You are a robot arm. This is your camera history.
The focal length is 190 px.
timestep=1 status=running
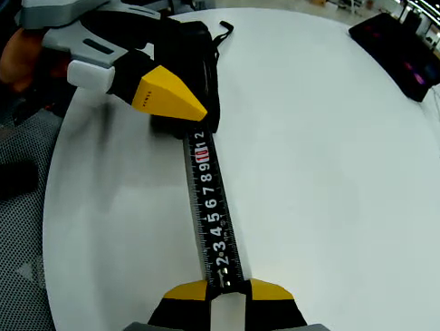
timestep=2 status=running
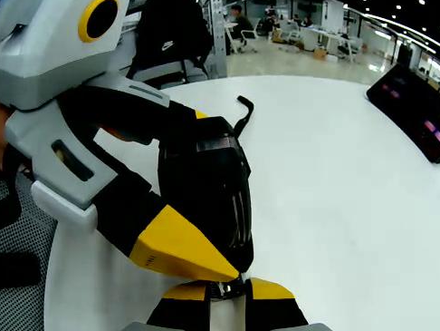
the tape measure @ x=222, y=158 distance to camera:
85 mm
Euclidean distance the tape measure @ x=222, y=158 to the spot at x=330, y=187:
138 mm
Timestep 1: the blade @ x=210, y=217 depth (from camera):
117 mm
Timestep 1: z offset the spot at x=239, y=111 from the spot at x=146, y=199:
34 mm
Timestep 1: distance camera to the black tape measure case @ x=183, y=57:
120 mm
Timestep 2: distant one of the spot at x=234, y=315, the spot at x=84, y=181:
The spot at x=234, y=315
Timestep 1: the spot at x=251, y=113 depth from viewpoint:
180 mm
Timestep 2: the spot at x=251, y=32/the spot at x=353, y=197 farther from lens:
The spot at x=251, y=32
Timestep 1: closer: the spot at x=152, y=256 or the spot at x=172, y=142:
The spot at x=152, y=256
